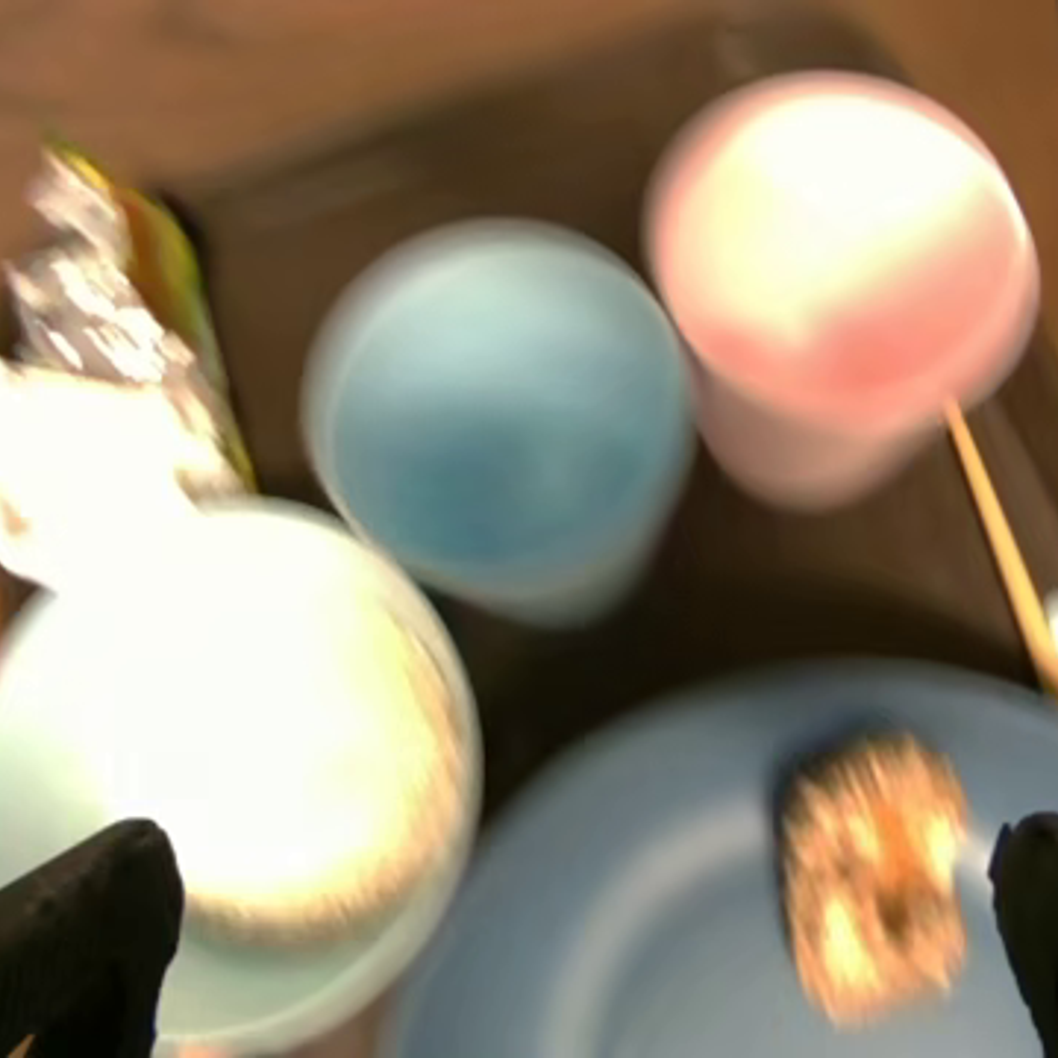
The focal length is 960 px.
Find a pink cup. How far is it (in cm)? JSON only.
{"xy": [841, 251], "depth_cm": 23.0}
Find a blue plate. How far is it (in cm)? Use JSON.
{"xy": [606, 953], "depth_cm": 23.1}
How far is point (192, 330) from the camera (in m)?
0.283
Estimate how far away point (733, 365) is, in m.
0.192
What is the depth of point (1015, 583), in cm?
25.2
